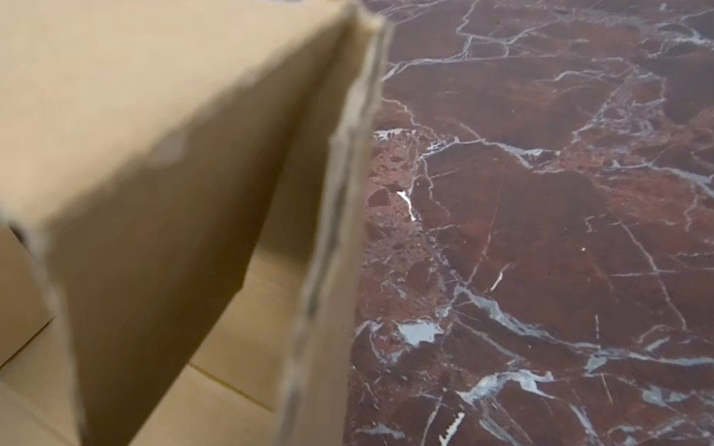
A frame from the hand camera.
Q: Are the camera and point <472, 219> separated by more than 70 cm?
A: nope
Q: Between point <416, 323> and point <557, 123>, which is further from where the shot was taken?
A: point <557, 123>
Q: How much distance separates the camera from point <507, 337>?
A: 27.7 cm
Q: If you measured from the camera, would point <471, 340> or point <595, 173> be closer?
A: point <471, 340>
Q: How far into the scene is point <423, 307>, counting from the camera?
A: 29.0 cm
Q: Using depth, how far is point <595, 173> from point <507, 337>?
A: 12.9 cm
